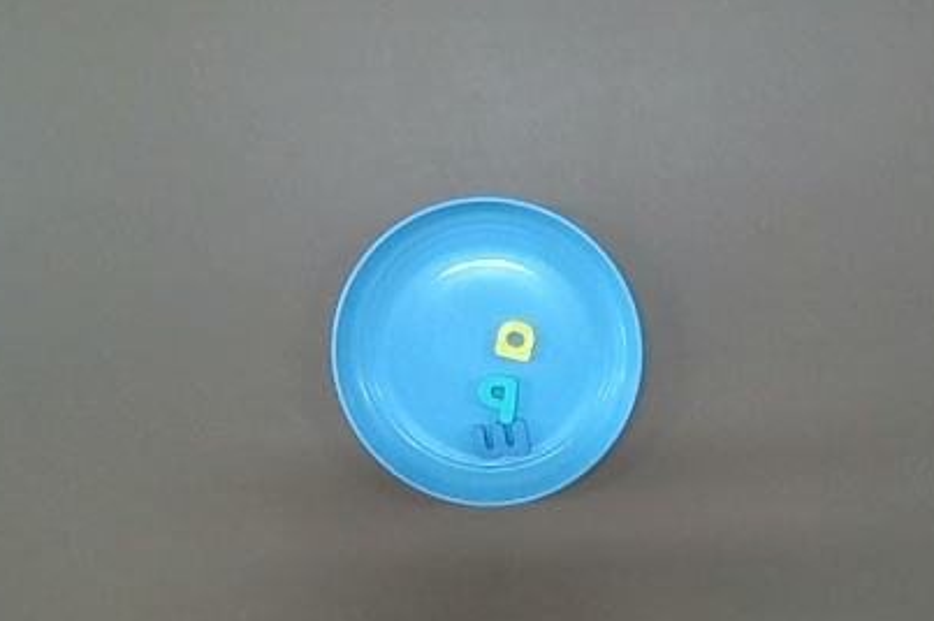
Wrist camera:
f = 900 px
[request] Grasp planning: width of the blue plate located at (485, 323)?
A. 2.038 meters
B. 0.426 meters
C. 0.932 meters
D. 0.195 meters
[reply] D
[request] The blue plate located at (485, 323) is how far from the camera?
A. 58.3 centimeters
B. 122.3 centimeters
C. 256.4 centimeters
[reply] A
